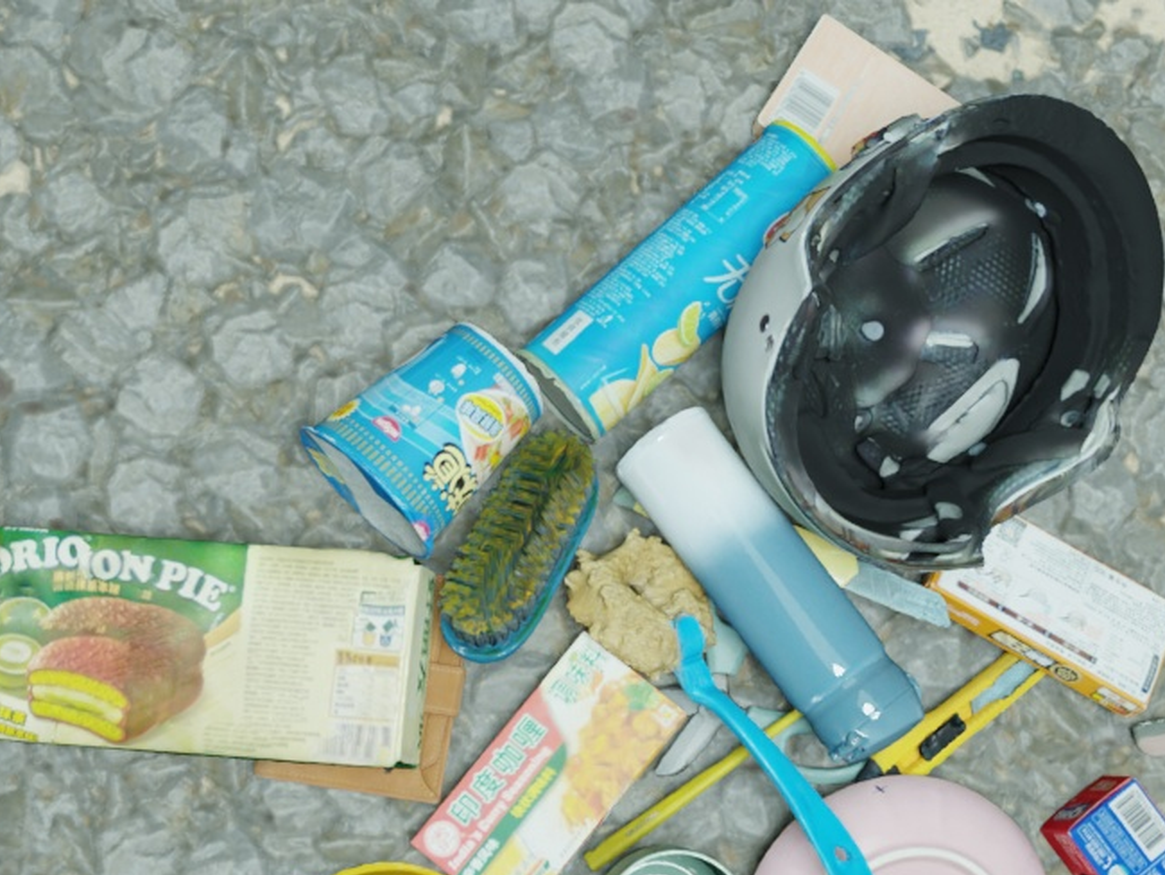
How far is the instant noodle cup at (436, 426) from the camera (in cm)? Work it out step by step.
Opposite edges: (504, 346), (352, 506)
Physical size across the view ≈ 12.4 cm
Apparent size = √((504 − 352)² + (506 − 346)²) = 221 px
Focal length ≈ 1640 px
Depth = focal length × physical size ÷ apparent size = 1640 × 12.4 ÷ 221 = 92.0 cm
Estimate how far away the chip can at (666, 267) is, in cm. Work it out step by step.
Opposite edges: (553, 401), (825, 154)
Physical size across the view ≈ 21.4 cm
Apparent size = √((825 − 553)² + (401 − 154)²) = 367 px
Depth = focal length × physical size ÷ apparent size = 1640 × 21.4 ÷ 367 = 95.6 cm
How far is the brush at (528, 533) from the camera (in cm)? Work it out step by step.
Opposite edges: (578, 436), (461, 655)
Physical size across the view ≈ 14.0 cm
Apparent size = √((578 − 461)² + (655 − 436)²) = 248 px
Depth = focal length × physical size ÷ apparent size = 1640 × 14.0 ÷ 248 = 92.6 cm
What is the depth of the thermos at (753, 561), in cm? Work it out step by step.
Opposite edges: (650, 431), (890, 743)
Physical size across the view ≈ 22.2 cm
Apparent size = √((890 − 650)² + (743 − 431)²) = 394 px
Depth = focal length × physical size ÷ apparent size = 1640 × 22.2 ÷ 394 = 92.4 cm
